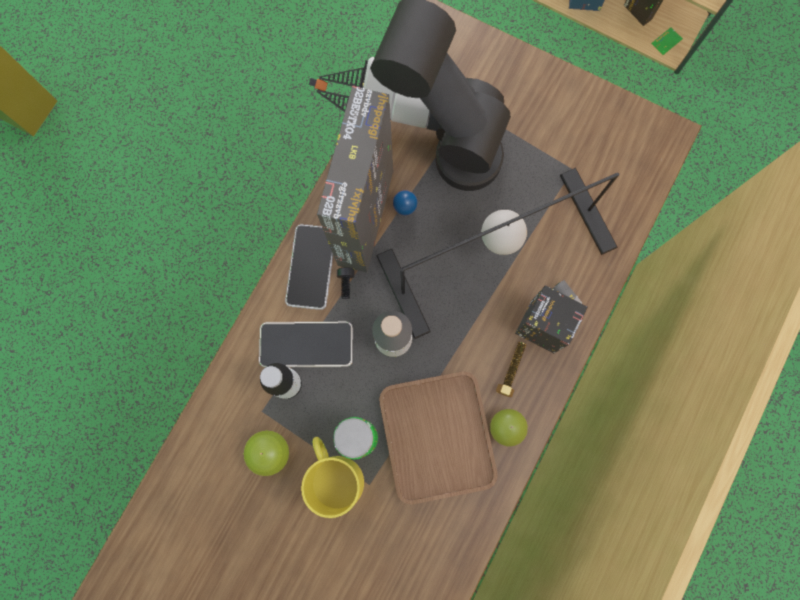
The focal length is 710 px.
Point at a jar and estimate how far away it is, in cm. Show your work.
Pixel: (355, 438)
Endpoints: (340, 453), (369, 423)
Apparent span = sqrt((369 - 340)^2 + (453 - 423)^2) = 42 px
Real span ≈ 6.1 cm
Depth = focal length * real span / apparent span = 710 * 6.1 / 42 = 103.1 cm
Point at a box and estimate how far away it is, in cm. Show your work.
Pixel: (551, 320)
Endpoints: (528, 308), (575, 332)
Apparent span = sqrt((575 - 528)^2 + (332 - 308)^2) = 53 px
Real span ≈ 8.0 cm
Depth = focal length * real span / apparent span = 710 * 8.0 / 53 = 107.2 cm
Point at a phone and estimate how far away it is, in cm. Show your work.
Pixel: (309, 269)
Endpoints: (305, 307), (316, 226)
Apparent span = sqrt((316 - 305)^2 + (307 - 226)^2) = 82 px
Real span ≈ 14.4 cm
Depth = focal length * real span / apparent span = 710 * 14.4 / 82 = 124.7 cm
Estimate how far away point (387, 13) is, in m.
2.21
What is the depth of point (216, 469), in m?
1.17
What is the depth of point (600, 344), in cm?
197.2
